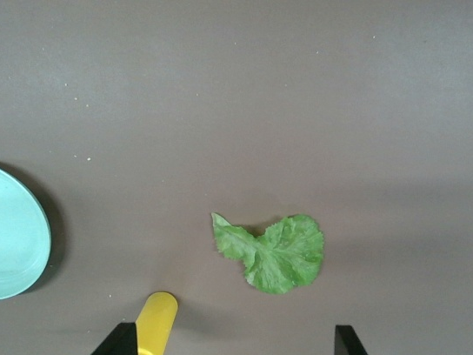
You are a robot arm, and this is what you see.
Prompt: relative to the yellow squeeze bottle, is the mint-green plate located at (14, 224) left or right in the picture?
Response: Left

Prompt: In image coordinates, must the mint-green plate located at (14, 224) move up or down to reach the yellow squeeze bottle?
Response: Down

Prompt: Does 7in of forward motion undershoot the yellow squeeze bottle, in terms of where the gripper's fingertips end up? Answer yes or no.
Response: Yes

